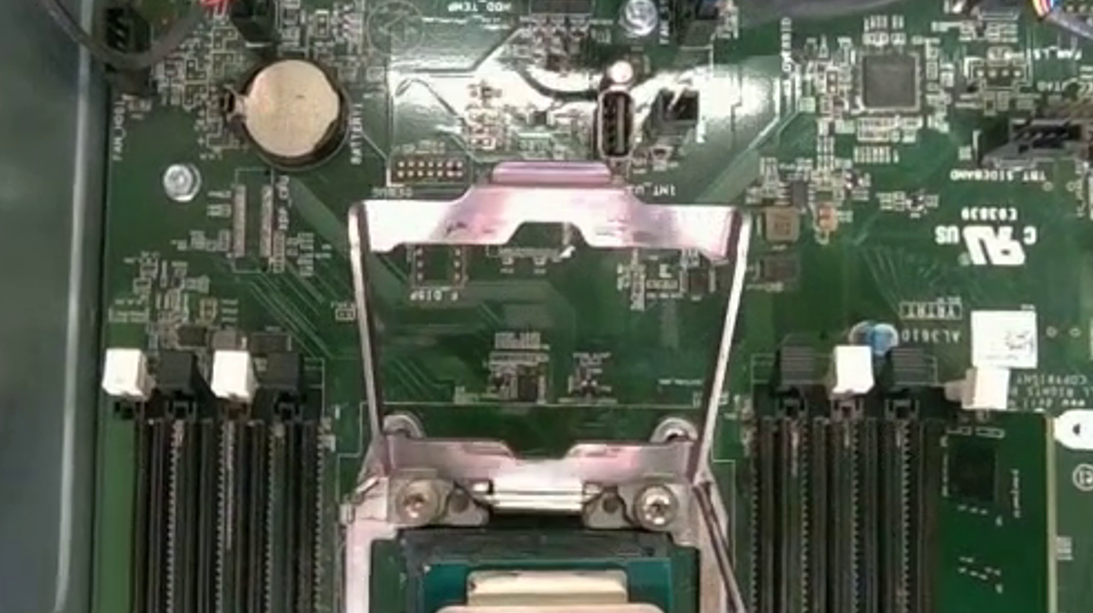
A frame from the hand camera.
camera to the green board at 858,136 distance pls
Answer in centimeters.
18
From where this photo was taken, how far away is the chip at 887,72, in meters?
0.18
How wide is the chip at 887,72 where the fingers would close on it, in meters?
0.01
